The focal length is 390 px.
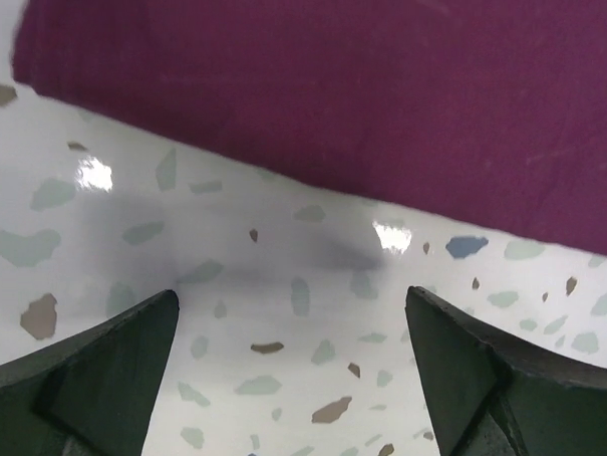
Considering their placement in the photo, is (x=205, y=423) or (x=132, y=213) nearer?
(x=132, y=213)

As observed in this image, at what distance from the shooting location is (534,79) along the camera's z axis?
0.141 metres

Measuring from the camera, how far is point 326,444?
0.200 metres

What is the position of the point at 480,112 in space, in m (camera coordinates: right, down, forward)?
(0.065, -0.043, 0.142)

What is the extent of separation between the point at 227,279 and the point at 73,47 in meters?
0.090

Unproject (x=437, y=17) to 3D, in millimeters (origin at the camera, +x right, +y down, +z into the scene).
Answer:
(44, -70, 127)

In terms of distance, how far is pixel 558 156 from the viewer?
0.154m

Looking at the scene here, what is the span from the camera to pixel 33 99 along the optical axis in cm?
11.8

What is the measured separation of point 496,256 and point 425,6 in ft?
0.350

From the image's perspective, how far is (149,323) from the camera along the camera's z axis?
12.1 cm

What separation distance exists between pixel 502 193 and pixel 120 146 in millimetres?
144

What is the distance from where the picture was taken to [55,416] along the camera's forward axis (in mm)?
76

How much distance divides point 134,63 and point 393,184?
9.6 centimetres

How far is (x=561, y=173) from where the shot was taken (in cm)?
15.8

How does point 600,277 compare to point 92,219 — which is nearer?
point 92,219

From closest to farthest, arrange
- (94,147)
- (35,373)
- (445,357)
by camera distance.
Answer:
(35,373) < (445,357) < (94,147)

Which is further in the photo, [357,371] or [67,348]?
[357,371]

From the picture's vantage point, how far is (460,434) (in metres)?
0.096

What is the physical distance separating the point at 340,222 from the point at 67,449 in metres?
0.106

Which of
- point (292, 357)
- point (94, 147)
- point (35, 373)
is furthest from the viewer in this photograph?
point (292, 357)

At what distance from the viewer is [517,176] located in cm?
15.5

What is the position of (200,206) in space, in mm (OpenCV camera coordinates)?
(-36, -8, 139)

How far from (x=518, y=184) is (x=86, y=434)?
0.543 ft
